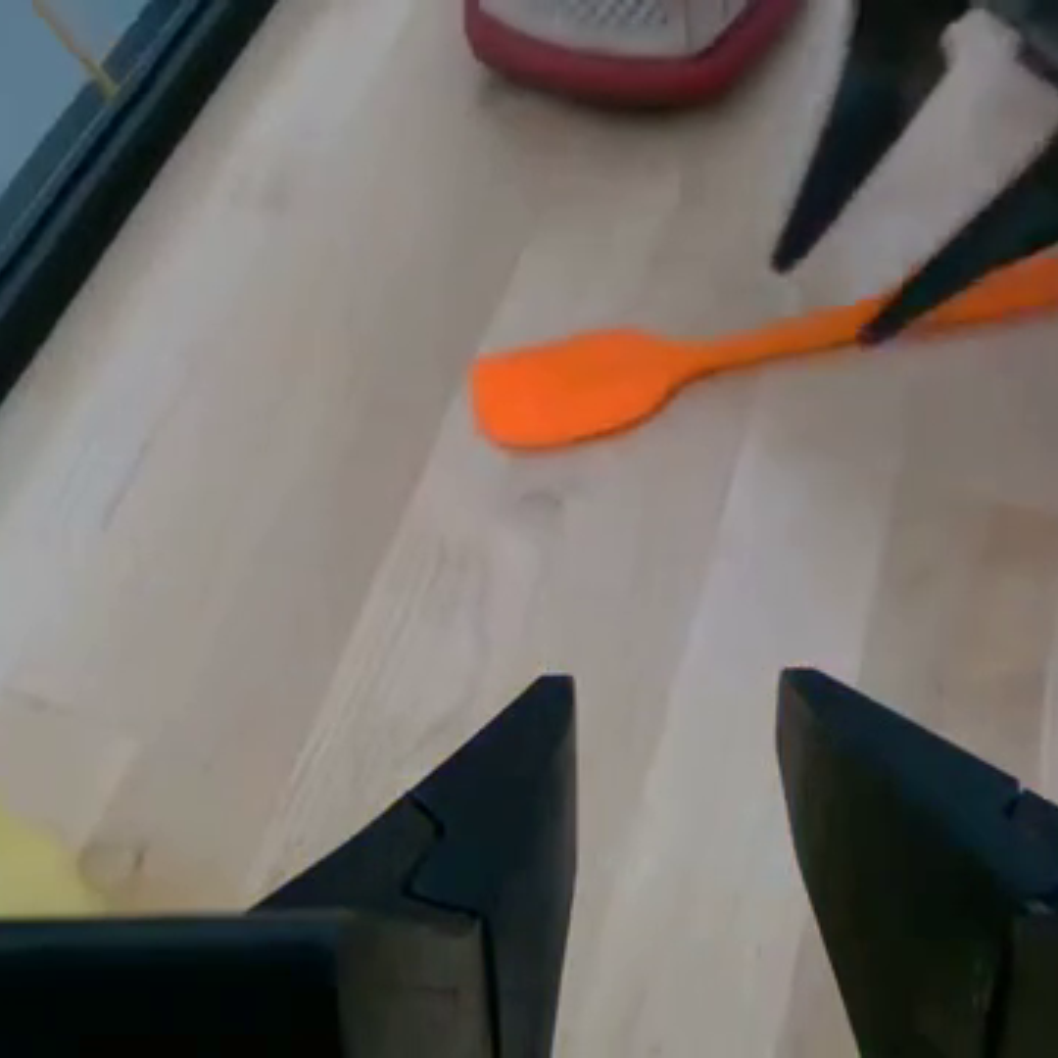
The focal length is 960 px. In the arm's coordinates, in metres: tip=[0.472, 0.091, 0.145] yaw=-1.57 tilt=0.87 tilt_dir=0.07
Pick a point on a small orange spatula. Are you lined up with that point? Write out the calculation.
Small orange spatula: at (633, 377)
Spot straight below the gripper: (674, 907)
Offset right in the image: about -0.005 m
Offset up in the image: about 0.159 m
Image right, in the arm's axes = (cos(yaw), sin(yaw)) = (cos(-1.57), sin(-1.57)) = (0.001, -1.000)
Image up, in the arm's axes = (-sin(yaw), cos(yaw)) = (1.000, 0.001)
Move = offset right * image right + offset up * image up = -0.005 * (0.001, -1.000) + 0.159 * (1.000, 0.001) = (0.159, 0.005) m
Target = tip + move = (0.472, 0.091) + (0.159, 0.005) = (0.631, 0.096) m
Length of the move = sqrt(0.159^2 + 0.005^2) = 0.159 m
Lined up (within 0.02 m)? 0.159 >= 0.02, so no
